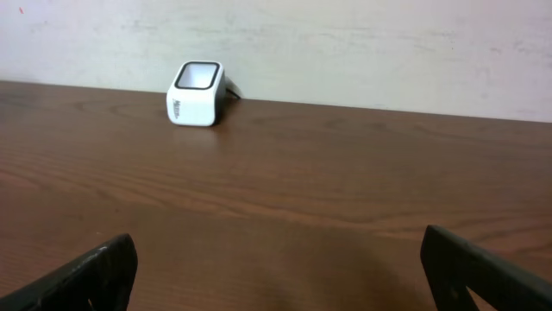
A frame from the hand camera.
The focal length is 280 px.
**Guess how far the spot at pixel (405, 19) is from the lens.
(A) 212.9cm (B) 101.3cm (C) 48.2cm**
C

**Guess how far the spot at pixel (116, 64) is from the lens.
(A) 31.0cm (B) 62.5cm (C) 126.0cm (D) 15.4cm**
B

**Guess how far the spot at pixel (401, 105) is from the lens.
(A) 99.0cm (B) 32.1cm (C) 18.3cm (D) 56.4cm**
D

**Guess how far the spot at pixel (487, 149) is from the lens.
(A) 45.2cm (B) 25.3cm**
A

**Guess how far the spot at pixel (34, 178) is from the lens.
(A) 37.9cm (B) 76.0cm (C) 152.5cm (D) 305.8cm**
A

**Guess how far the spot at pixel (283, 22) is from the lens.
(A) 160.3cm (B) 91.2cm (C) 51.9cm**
C

